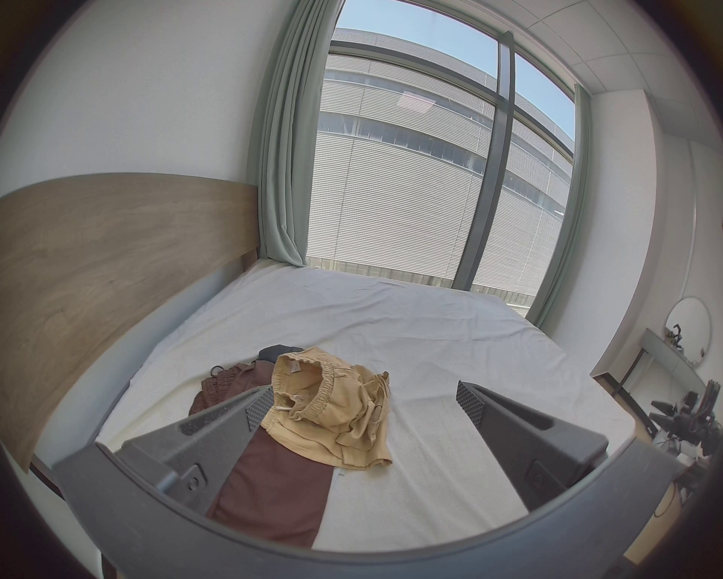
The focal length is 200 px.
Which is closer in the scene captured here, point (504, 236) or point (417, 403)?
point (417, 403)

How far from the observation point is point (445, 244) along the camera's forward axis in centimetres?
147.2

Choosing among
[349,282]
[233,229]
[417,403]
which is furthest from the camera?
[349,282]

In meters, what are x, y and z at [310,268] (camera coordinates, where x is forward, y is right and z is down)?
(1.252, -0.331, -0.142)

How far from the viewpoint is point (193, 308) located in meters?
0.633

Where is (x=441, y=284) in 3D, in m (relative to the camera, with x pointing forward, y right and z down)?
(1.612, 0.694, -0.047)

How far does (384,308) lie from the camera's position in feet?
3.071

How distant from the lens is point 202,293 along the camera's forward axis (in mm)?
697

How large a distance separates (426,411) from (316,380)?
0.297 metres

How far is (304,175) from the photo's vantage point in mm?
1021

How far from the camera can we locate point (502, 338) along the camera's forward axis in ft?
2.828

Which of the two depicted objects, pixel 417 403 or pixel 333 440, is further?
pixel 417 403

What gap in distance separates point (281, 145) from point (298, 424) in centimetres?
126.3

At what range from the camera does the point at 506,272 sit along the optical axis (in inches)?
59.36

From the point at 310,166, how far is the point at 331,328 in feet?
3.104

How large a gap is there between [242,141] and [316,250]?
84.4 cm

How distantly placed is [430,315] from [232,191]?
3.830ft

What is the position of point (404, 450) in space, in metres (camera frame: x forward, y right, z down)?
(0.346, 0.093, 0.349)

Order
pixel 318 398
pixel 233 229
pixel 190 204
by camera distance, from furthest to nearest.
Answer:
pixel 233 229 → pixel 190 204 → pixel 318 398

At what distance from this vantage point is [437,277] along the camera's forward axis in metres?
1.573

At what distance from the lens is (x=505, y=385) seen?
1.813 ft

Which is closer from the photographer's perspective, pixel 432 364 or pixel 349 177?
pixel 432 364

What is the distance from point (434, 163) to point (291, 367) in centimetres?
151.5
